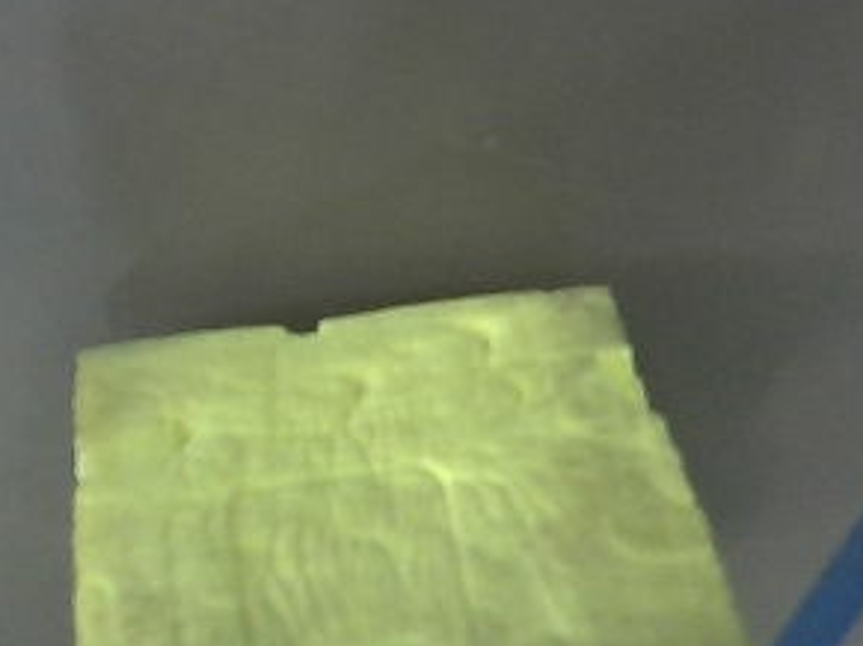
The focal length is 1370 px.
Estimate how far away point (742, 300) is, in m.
0.17
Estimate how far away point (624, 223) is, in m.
0.17
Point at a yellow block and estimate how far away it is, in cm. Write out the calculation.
Location: (395, 603)
Opposite edges: (72, 600), (733, 600)
Size in the image = 733 − 72 = 661 px
True size ≈ 6.0 cm
Depth = focal length × true size / size in the image = 1370 × 6.0 / 661 = 12.4 cm
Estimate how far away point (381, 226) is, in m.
0.16
